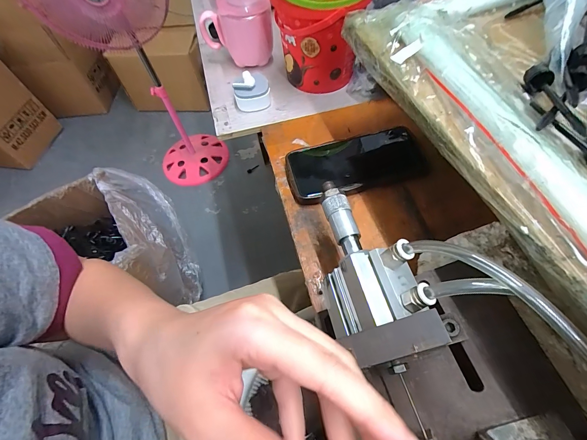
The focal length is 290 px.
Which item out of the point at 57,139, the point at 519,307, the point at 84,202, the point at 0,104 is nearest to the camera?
the point at 519,307

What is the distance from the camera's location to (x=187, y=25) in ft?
4.407

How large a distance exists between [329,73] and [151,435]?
19.32 inches

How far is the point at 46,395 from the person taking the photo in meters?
0.204

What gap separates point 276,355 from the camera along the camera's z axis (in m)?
0.122

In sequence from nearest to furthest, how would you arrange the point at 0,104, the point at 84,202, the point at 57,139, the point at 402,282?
the point at 402,282 < the point at 84,202 < the point at 0,104 < the point at 57,139

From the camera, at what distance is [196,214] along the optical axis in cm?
121.2

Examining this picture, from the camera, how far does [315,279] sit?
0.987 ft

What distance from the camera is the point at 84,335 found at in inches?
10.01

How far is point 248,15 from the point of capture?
41.8 cm

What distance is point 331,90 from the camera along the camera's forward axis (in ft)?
1.481

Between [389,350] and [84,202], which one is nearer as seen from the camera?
[389,350]

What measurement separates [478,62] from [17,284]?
15.24 inches

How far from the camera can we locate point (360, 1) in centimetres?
34.8

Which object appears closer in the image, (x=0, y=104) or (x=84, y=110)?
(x=0, y=104)

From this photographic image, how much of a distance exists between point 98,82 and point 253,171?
3.245 feet

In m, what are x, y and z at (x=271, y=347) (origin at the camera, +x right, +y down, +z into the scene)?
(-0.009, 0.054, 0.123)

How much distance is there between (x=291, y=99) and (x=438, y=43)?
0.814ft

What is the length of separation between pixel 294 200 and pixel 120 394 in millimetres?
275

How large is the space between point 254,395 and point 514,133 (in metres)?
0.443

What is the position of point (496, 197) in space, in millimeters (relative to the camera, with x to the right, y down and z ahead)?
(123, -14, 176)

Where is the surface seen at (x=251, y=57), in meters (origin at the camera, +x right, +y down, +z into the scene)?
(-0.075, -0.291, 0.518)

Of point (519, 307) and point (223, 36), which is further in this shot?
point (223, 36)
